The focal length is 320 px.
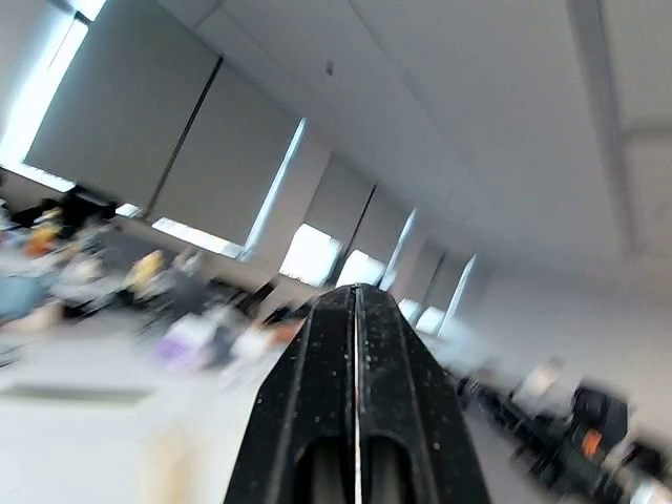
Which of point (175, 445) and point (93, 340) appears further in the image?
point (93, 340)

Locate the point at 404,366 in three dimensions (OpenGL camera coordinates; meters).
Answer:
(0.011, -0.018, -0.060)

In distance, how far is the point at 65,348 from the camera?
71.3 cm

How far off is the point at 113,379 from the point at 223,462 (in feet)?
1.03

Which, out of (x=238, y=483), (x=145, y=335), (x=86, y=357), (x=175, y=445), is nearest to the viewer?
(x=238, y=483)

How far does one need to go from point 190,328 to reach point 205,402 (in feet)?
0.73

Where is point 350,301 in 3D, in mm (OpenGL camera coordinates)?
(1, -7, -78)

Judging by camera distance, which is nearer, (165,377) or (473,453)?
(473,453)

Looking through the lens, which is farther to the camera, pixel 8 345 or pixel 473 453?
pixel 8 345

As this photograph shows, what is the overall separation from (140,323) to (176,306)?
0.15m

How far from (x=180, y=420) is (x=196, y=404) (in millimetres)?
77

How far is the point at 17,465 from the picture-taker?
15.66 inches

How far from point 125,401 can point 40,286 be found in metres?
0.41

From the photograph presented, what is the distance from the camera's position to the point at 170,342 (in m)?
0.84

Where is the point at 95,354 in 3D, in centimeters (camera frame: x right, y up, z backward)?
(-58.1, -18.9, -73.7)

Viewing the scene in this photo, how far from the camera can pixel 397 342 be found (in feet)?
0.21

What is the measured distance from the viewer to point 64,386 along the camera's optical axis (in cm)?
59.1

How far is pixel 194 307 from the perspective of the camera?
0.92 metres

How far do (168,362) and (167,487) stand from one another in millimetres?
402

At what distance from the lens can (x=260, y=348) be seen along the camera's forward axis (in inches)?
34.06

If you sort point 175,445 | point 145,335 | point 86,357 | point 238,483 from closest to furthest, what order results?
point 238,483 → point 175,445 → point 86,357 → point 145,335

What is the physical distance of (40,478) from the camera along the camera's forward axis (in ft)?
1.30

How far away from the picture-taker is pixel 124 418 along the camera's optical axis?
577mm
